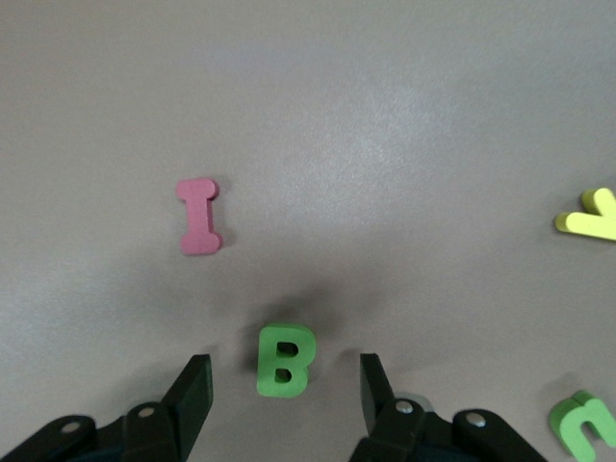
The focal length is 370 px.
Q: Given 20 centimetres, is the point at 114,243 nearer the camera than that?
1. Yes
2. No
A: 1. Yes
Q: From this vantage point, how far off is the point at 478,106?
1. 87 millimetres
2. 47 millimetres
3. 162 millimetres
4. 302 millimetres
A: 3. 162 millimetres
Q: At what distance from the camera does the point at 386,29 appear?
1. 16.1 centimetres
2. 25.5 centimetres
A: 1. 16.1 centimetres
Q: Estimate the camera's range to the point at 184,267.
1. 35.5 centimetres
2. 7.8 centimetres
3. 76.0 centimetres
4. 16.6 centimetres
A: 4. 16.6 centimetres
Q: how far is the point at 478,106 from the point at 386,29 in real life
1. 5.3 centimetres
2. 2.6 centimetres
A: 1. 5.3 centimetres
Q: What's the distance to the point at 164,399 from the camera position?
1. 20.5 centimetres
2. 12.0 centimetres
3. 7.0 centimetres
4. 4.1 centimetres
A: 2. 12.0 centimetres
